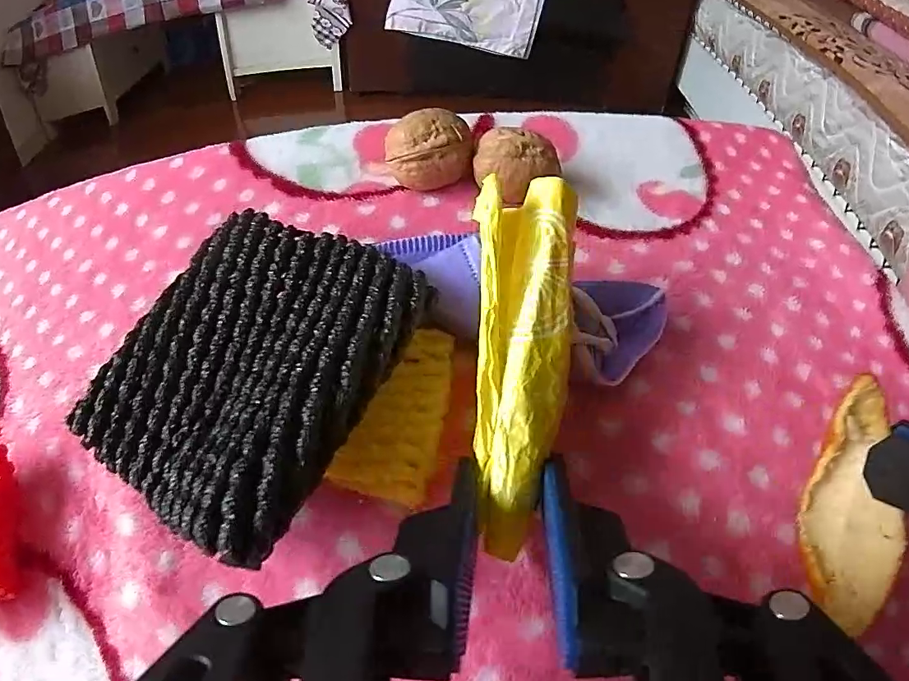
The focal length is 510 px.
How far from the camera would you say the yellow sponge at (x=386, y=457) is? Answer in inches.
About 5.1 inches.
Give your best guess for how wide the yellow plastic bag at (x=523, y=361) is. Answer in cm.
About 2.2 centimetres.
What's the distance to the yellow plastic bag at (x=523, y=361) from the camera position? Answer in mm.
About 117 millimetres.
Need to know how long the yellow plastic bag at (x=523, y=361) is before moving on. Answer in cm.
About 9.3 centimetres.
